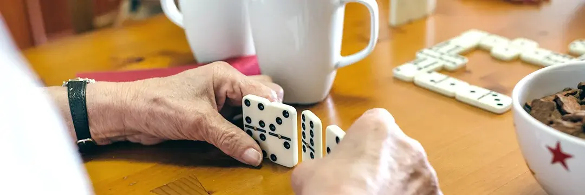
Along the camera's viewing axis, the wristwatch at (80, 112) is 669 millimeters out.
